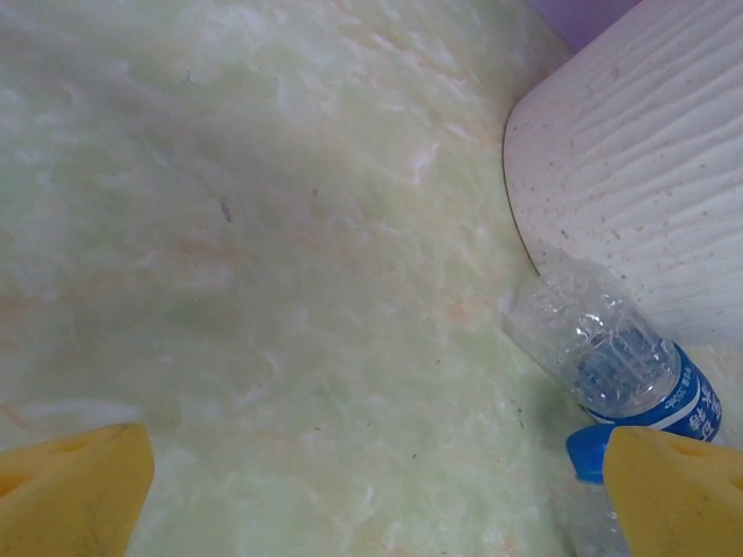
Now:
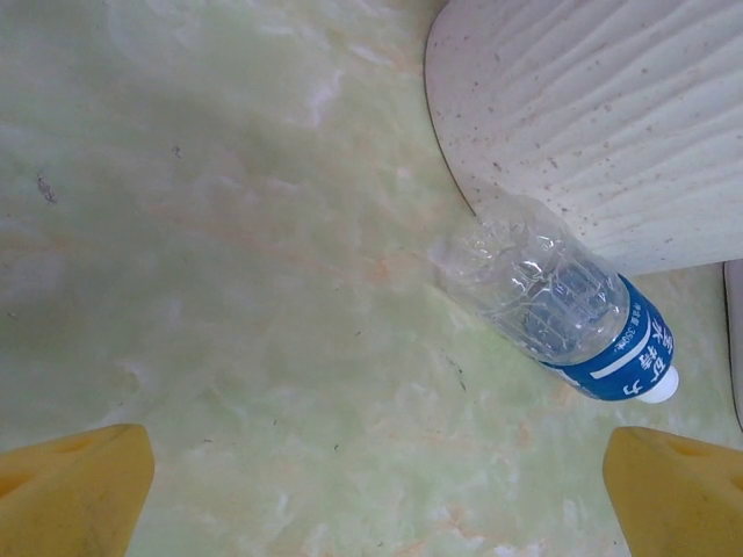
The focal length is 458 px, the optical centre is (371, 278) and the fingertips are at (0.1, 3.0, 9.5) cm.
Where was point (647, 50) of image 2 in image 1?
[705, 150]
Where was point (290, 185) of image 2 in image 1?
[394, 230]
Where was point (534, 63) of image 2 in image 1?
[605, 151]
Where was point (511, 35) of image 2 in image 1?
[586, 127]
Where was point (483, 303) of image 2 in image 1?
[548, 348]
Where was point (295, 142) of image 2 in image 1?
[400, 196]
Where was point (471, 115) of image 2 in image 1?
[545, 189]
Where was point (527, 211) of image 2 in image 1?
[590, 274]
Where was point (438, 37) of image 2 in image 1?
[517, 123]
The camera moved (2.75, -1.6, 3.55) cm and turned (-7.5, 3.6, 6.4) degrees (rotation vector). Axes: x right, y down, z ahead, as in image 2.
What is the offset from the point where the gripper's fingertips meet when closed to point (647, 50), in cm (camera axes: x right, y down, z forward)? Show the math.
Match in image 1: (705, 150)
Lens distortion: small, but the point shifts too little to triangulate reliably
Estimated depth ≈ 17.1 cm
Right of the camera = (x − centre x) × depth ÷ focal length = (647 − 371) × 17.1 ÷ 458 = 10.3 cm
Down from the camera = (y − centre y) × depth ÷ focal length = (50 − 278) × 17.1 ÷ 458 = -8.5 cm
Offset = (right, down, depth) − fingertips = (10.3, -8.5, 17.1) − (0.1, 3.0, 9.5) = (10.2, -11.5, 7.6) cm
Between the fingers? no
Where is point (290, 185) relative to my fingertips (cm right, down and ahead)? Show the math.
Match in image 1: (394, 230)
Lens distortion: small
Without the rotation = (394, 230) rotated by (7.5, -3.6, -6.4) degrees = (356, 168)
Shift in x = 356 − 290 = 66 px
Pixels from centre = 356 − 371 = -15 px
Depth = (focal length × move right − pixels from centre × move ahead) ÷ shift = (458 × 2.75 − (-15) × 3.55) ÷ 66 = (1259.5 − (-53.25)) ÷ 66 = 1312.75 ÷ 66 = 19.9 cm
Right of the camera = (x − centre x) × depth ÷ focal length = (290 − 371) × 19.9 ÷ 458 = -3.5 cm
Down from the camera = (y − centre y) × depth ÷ focal length = (185 − 278) × 19.9 ÷ 458 = -4.0 cm
Offset = (right, down, depth) − fingertips = (-3.5, -4.0, 19.9) − (0.1, 3.0, 9.5) = (-3.6, -7.0, 10.4) cm
Between the fingers? no
